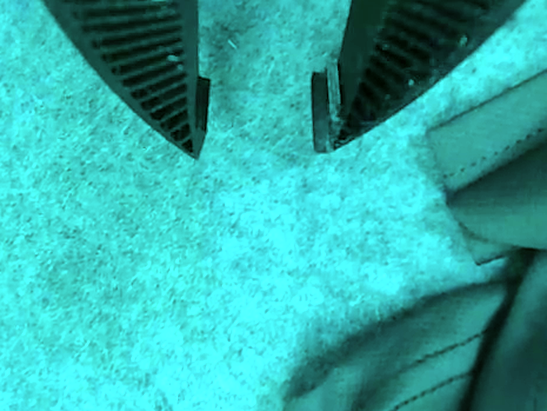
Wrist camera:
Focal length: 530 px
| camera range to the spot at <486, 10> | 0.084 meters. |
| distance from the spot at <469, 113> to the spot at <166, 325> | 0.092 meters. |
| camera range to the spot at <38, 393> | 0.149 meters. |
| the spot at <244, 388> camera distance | 0.134 meters. |
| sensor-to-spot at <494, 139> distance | 0.121 meters. |
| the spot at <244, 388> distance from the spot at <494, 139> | 0.085 meters. |
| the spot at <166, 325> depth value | 0.141 meters. |
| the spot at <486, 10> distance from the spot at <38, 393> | 0.143 meters. |
